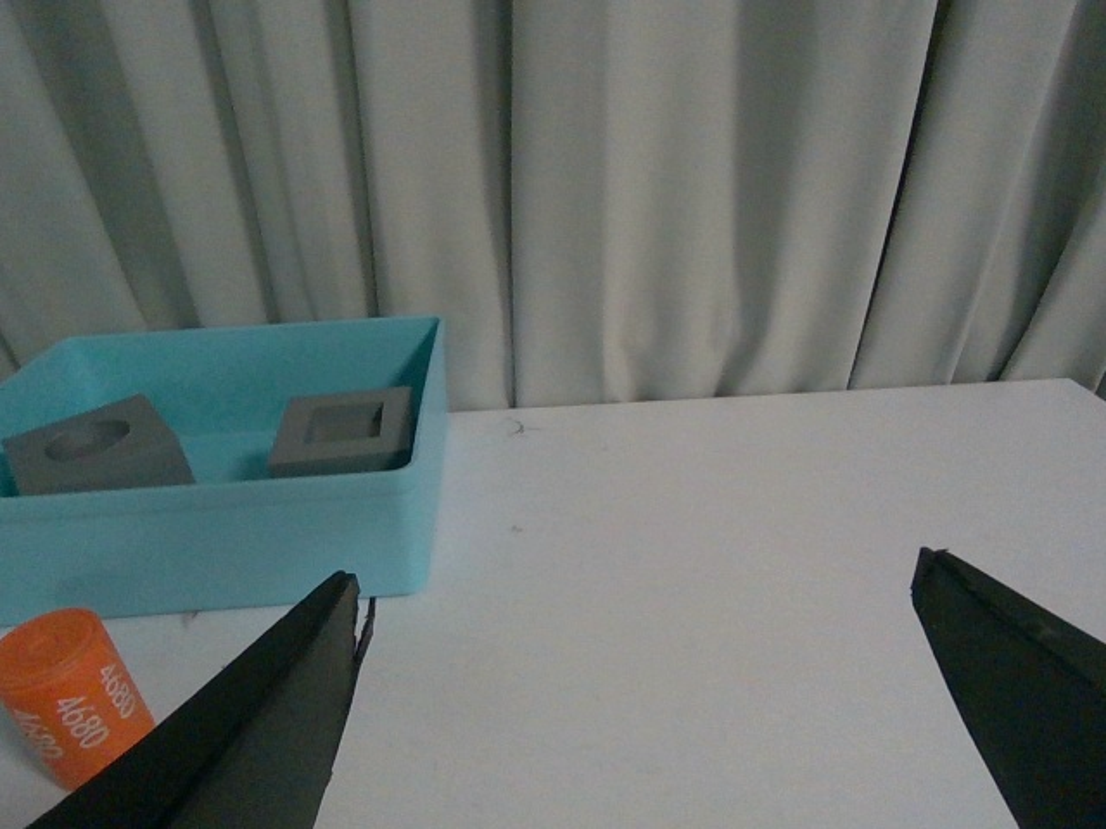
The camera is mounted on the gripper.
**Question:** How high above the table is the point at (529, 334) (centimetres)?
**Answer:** Around 7.7 centimetres.

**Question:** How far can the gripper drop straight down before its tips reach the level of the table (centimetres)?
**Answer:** Around 25.6 centimetres.

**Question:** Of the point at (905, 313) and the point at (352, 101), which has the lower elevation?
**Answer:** The point at (905, 313).

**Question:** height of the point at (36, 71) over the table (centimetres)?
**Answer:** Around 29.5 centimetres.

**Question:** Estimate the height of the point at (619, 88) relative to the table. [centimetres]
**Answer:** Around 27.2 centimetres.

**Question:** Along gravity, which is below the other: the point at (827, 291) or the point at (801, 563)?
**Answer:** The point at (801, 563).

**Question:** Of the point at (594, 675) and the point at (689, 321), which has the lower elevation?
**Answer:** The point at (594, 675).

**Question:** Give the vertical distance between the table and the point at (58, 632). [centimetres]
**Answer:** Around 8.4 centimetres.

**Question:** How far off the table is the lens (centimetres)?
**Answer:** Around 32.8 centimetres.

